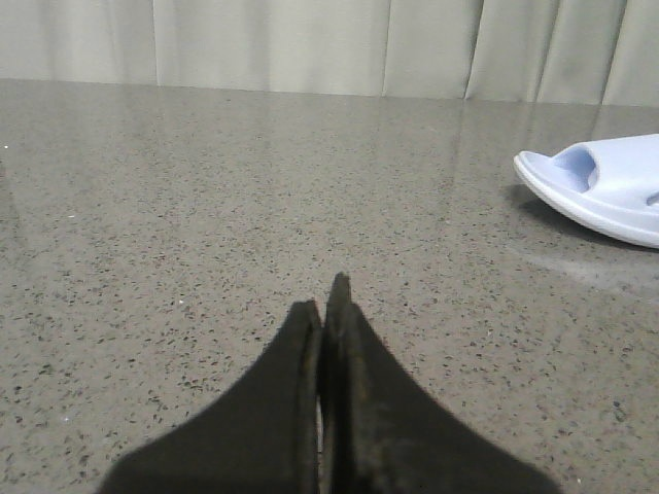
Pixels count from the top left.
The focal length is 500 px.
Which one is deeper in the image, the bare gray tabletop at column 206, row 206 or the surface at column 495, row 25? the surface at column 495, row 25
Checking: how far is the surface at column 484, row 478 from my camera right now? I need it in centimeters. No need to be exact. 6 centimetres
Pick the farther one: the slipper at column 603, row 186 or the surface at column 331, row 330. the slipper at column 603, row 186
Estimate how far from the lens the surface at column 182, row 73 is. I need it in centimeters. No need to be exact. 70 centimetres
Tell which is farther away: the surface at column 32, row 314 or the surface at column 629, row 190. the surface at column 629, row 190
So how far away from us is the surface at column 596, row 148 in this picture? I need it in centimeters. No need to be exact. 36 centimetres
